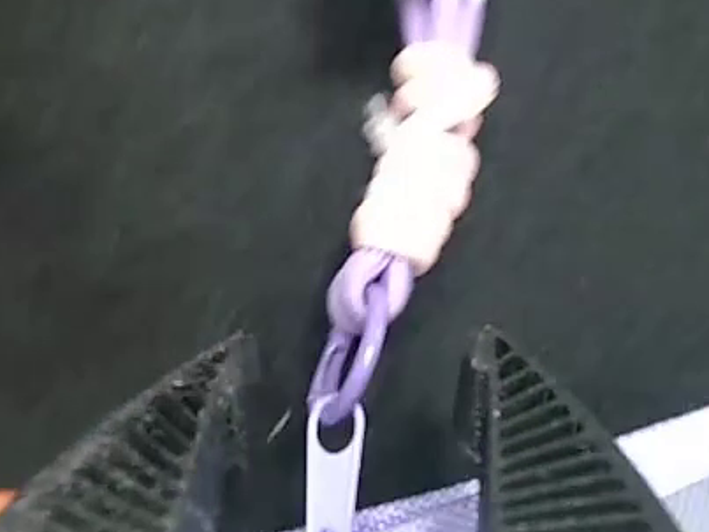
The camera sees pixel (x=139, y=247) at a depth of 147 mm.
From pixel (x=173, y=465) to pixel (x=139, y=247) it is 57 mm.
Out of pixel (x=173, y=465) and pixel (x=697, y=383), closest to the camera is pixel (x=173, y=465).
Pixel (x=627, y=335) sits 179 mm from the camera.
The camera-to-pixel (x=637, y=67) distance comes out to 192 mm.
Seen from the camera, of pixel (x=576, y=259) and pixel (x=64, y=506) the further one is pixel (x=576, y=259).
